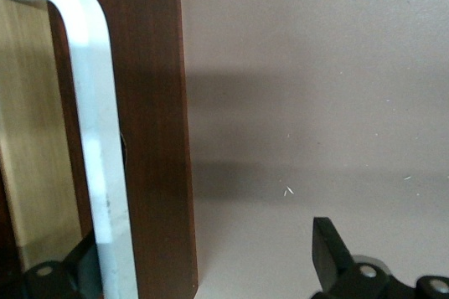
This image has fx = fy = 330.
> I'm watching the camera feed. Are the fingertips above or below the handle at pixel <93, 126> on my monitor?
The fingertips appear below the handle at pixel <93, 126> in the picture.
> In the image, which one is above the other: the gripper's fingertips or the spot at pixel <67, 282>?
In the image, the gripper's fingertips are above the spot at pixel <67, 282>.
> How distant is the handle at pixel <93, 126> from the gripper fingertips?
Around 3.5 in, I'd say.
